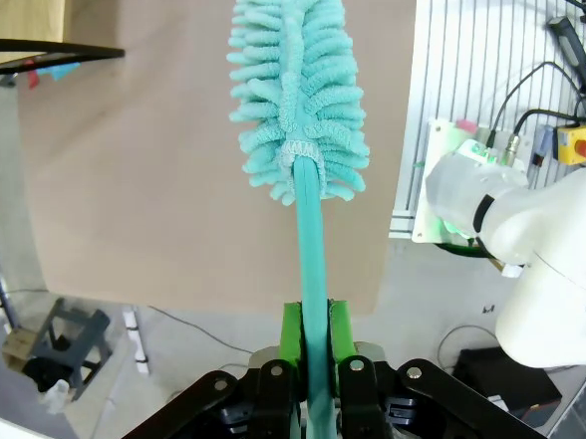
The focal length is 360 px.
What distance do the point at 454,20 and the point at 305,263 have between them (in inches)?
24.37

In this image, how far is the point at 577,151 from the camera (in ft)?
1.834

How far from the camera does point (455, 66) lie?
1.859 ft

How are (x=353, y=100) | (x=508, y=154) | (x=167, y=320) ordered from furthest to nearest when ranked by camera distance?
(x=167, y=320) > (x=508, y=154) > (x=353, y=100)

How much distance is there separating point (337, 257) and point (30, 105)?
1.784 ft

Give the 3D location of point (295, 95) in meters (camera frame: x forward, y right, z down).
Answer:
(0.140, 0.001, -0.050)

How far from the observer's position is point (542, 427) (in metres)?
2.293

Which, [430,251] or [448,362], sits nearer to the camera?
[430,251]

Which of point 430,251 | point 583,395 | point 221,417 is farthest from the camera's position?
point 583,395

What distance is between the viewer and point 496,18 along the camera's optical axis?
0.529 meters

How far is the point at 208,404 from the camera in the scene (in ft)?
0.294

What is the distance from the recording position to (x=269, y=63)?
0.481ft

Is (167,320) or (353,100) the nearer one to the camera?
(353,100)

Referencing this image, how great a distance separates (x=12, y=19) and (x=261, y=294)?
52.0 centimetres

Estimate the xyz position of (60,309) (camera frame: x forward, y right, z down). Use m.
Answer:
(1.603, -1.234, 0.475)

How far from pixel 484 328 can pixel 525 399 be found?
46.8 cm

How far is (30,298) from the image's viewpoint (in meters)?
1.652

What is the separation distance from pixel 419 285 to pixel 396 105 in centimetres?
128.1

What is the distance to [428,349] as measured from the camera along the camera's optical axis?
1.732m

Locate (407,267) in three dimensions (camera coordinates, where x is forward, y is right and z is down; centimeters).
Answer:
(154.1, 50.5, 21.2)

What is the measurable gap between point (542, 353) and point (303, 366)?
353 millimetres

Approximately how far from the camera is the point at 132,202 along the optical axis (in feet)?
1.658
